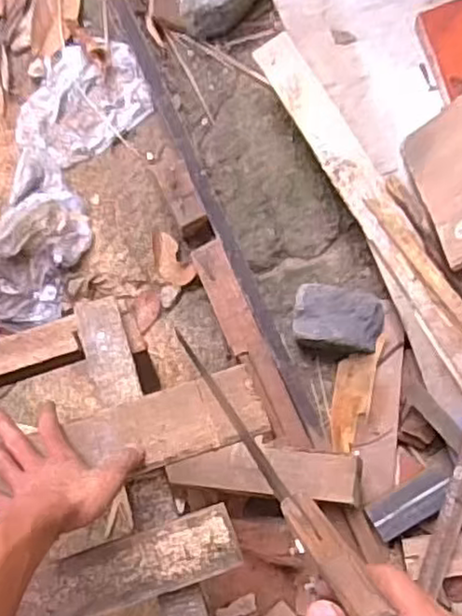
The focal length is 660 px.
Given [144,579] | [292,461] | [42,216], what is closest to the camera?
[144,579]

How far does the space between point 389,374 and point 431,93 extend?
1.169 ft

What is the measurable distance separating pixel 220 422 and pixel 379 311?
37.6 centimetres

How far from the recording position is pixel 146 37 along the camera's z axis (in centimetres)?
102.3

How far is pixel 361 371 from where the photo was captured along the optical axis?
910 millimetres

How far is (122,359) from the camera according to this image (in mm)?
650

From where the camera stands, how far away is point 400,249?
897 mm

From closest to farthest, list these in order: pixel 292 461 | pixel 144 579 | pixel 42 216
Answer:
1. pixel 144 579
2. pixel 292 461
3. pixel 42 216

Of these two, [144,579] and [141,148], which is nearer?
[144,579]

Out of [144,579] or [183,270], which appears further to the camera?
[183,270]

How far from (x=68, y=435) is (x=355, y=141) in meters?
0.560

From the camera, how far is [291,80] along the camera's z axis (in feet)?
3.111

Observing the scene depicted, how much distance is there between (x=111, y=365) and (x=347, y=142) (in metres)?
0.468

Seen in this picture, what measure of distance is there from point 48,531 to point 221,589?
47.9 cm

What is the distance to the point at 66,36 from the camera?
40.53 inches

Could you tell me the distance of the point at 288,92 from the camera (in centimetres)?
94.4

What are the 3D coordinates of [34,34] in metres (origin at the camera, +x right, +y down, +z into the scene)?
(-0.267, -0.349, 1.028)

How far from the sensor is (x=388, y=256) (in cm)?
89.8

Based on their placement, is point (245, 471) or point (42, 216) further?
point (42, 216)

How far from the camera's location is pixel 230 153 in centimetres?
101.3

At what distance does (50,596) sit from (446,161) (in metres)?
0.681

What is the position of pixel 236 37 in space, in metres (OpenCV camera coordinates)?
(0.007, -0.356, 1.065)

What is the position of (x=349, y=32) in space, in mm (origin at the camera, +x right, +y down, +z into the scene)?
(154, -334, 979)
